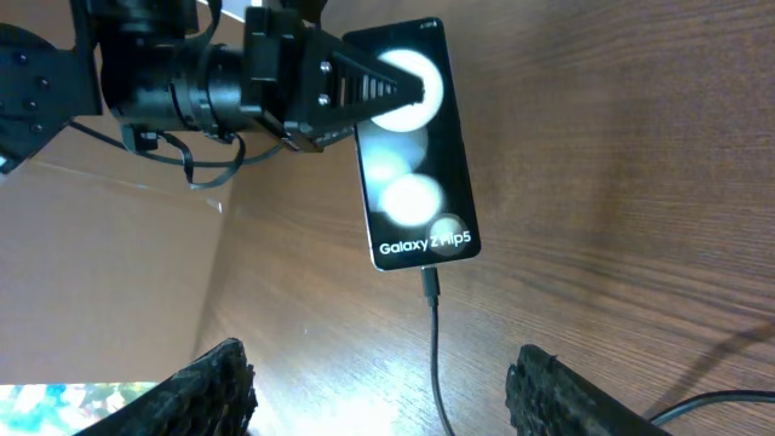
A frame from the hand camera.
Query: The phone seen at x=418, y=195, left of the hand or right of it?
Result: For the phone seen at x=418, y=195, it's right.
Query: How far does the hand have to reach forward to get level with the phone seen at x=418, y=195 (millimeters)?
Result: 171 mm along the approach axis.
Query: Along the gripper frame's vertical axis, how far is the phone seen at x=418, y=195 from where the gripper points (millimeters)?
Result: Shift 24 mm down.
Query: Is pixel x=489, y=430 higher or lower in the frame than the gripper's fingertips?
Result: Pixel x=489, y=430 is lower in the frame.
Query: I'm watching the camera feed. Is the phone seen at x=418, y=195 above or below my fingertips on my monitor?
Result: The phone seen at x=418, y=195 appears above the fingertips in the image.
